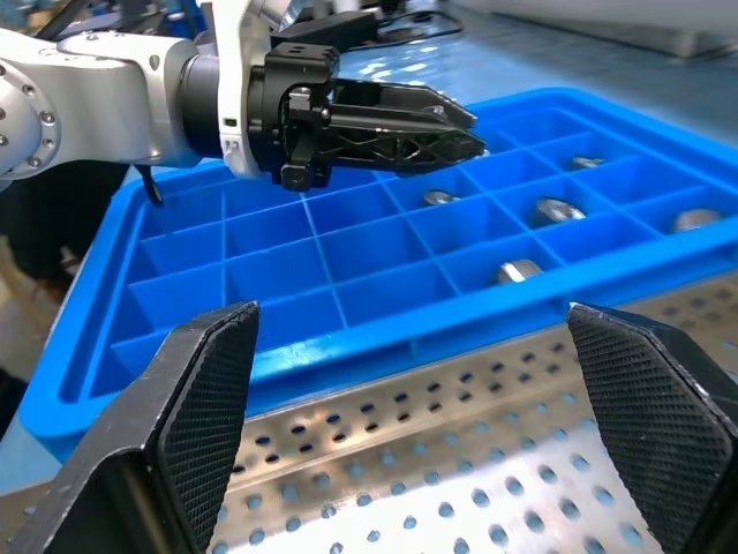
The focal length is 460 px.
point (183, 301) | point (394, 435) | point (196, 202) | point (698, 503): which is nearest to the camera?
point (698, 503)

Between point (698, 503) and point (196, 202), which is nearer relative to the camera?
point (698, 503)

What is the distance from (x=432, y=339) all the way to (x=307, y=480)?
8.0cm

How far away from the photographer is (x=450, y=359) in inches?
7.33

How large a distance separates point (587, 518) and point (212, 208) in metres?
0.295

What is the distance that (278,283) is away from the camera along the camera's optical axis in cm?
27.5

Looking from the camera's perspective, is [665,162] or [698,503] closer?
[698,503]

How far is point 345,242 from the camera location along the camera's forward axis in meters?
0.273

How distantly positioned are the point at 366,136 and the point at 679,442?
172 mm

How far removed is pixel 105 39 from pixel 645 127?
31.6 cm

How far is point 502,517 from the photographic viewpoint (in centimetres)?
17.1

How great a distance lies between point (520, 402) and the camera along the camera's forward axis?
0.208 meters

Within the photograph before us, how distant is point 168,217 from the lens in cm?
33.4

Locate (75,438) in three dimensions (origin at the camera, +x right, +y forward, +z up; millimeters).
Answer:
(-104, 164, -58)

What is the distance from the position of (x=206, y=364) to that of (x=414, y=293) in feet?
0.578

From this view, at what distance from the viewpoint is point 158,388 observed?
6.5cm

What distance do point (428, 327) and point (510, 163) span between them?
0.198 m

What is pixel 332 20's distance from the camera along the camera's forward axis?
86.7 cm

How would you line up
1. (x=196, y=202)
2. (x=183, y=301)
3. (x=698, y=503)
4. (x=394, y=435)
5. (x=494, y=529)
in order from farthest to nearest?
(x=196, y=202) → (x=183, y=301) → (x=394, y=435) → (x=494, y=529) → (x=698, y=503)

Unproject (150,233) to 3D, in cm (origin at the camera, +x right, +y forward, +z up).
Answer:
(-14.8, 31.9, 3.2)

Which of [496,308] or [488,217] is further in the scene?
[488,217]

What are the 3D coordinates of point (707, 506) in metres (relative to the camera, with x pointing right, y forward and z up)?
(0.048, 0.062, -0.031)

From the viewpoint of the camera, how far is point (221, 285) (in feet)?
0.870
